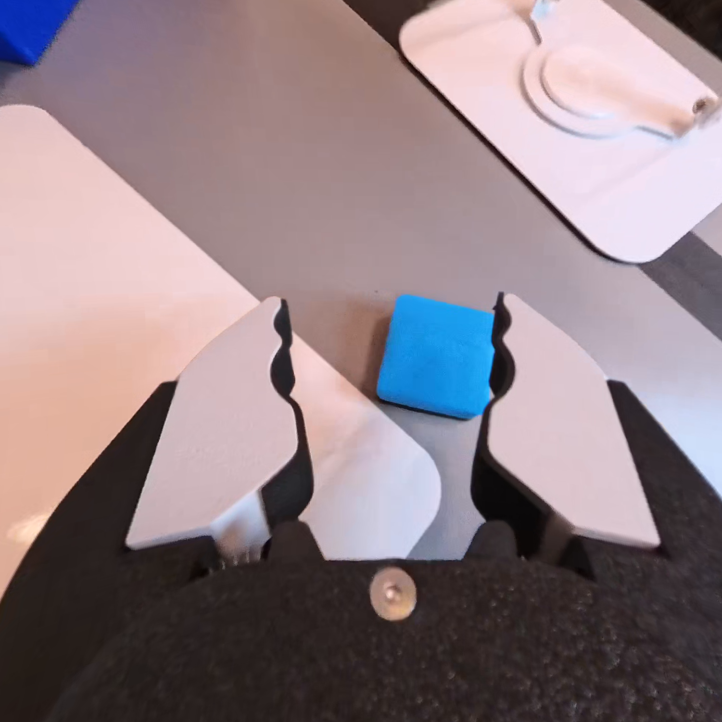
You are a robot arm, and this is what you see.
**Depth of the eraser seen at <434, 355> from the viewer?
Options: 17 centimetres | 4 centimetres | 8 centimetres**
17 centimetres

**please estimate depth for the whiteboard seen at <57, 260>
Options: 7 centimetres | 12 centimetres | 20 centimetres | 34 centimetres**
20 centimetres

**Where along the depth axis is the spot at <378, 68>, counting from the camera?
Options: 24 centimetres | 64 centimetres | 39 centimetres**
24 centimetres

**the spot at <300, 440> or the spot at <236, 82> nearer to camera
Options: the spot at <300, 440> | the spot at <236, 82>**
the spot at <300, 440>

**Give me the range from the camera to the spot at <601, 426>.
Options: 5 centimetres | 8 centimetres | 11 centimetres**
8 centimetres

